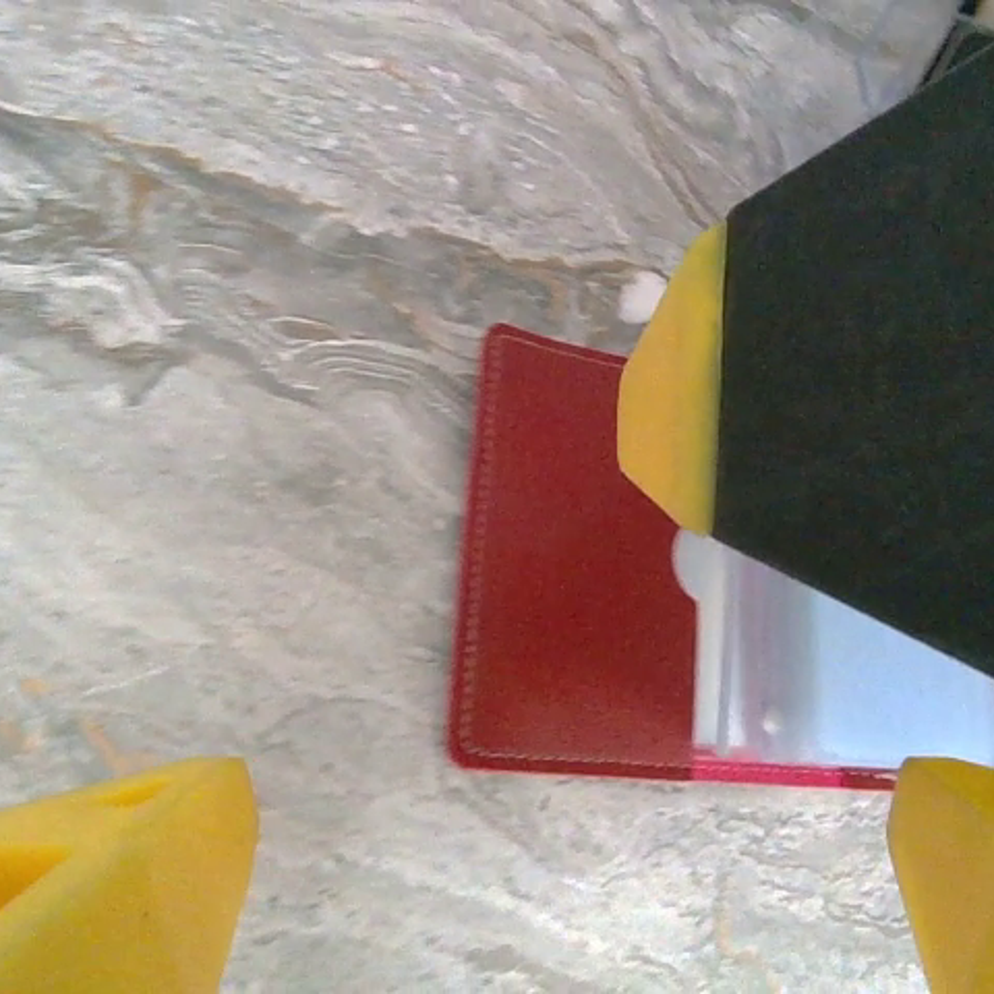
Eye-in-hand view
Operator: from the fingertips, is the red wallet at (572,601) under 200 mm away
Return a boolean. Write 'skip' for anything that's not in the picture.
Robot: true
